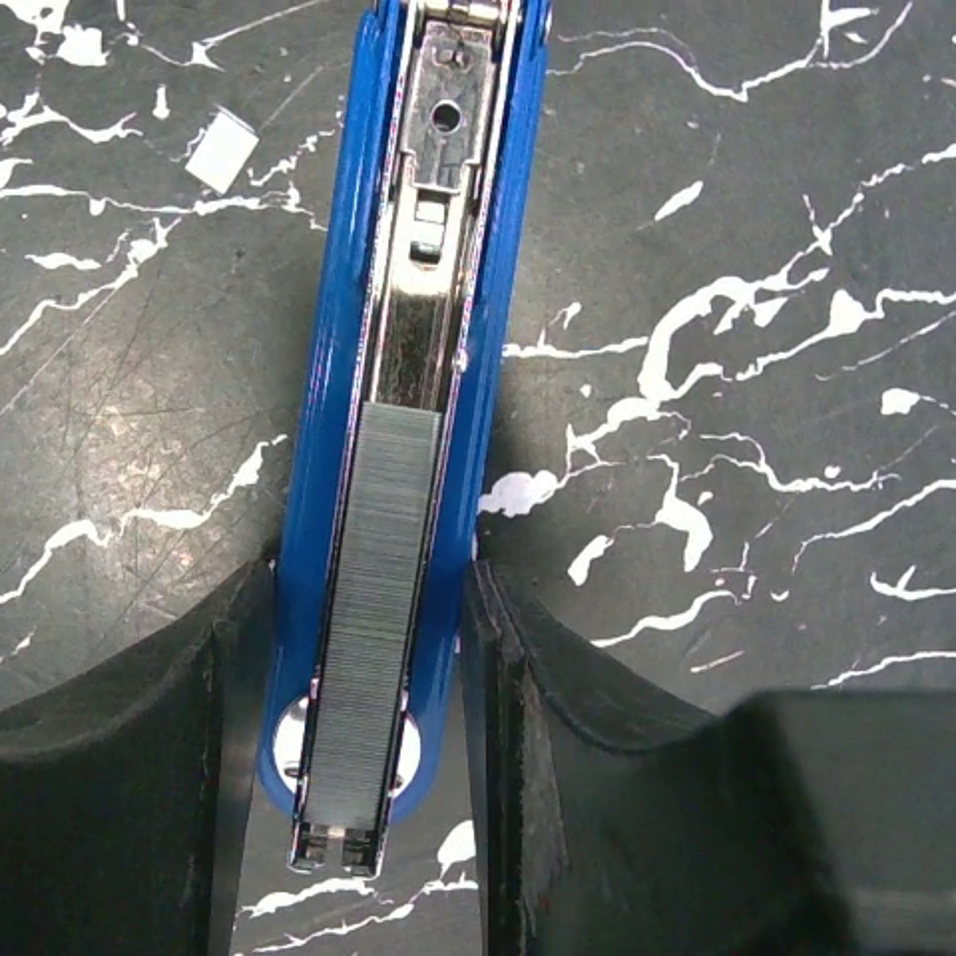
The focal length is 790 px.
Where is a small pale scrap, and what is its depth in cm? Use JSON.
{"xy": [228, 140], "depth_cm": 13.6}
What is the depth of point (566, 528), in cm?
15.5
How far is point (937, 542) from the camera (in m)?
0.16
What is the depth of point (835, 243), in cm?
14.6
